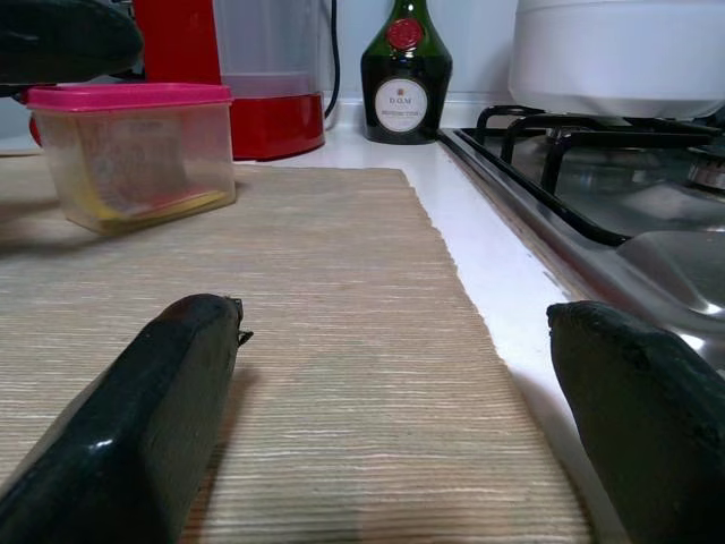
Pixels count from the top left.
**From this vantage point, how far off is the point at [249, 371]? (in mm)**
around 125 mm

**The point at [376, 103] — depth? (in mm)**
around 494 mm

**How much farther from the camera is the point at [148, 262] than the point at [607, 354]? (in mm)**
around 113 mm

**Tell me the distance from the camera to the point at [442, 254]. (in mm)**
around 206 mm

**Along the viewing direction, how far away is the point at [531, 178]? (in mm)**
around 315 mm

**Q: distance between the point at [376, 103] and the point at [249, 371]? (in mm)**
around 425 mm

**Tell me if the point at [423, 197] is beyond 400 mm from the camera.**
nope

